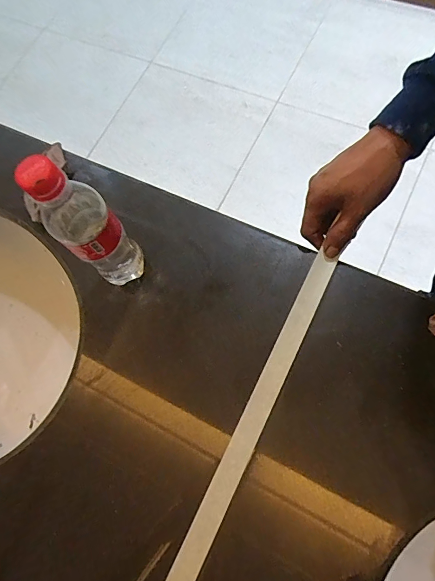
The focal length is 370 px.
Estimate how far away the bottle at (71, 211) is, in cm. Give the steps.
Edges: (15, 168), (143, 272)
Actual size: about 16.0 cm
Size in pixels = sqrt((143 - 15)^2 + (272 - 168)^2) = 165 px
Distance from the camera = focal length * actual size / size in pixels = 370 * 16.0 / 165 = 35.9 cm
